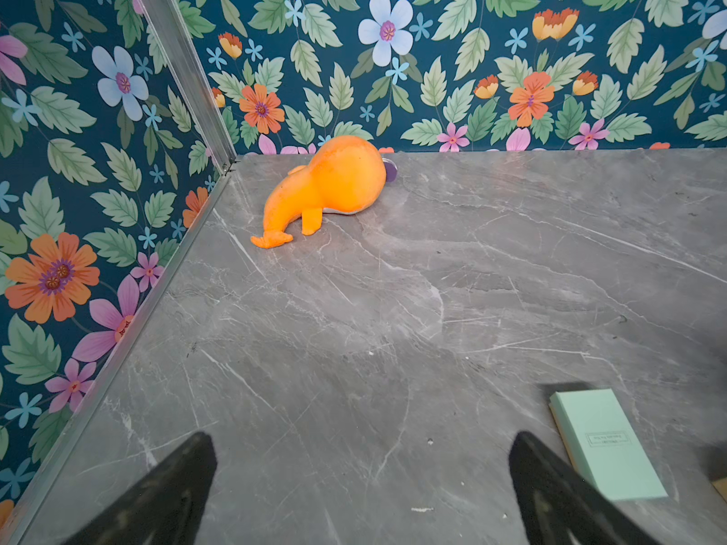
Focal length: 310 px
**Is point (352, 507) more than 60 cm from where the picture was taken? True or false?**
false

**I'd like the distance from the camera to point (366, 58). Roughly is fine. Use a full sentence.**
The distance between the lens and point (366, 58) is 51 cm.

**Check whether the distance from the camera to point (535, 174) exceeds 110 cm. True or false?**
false

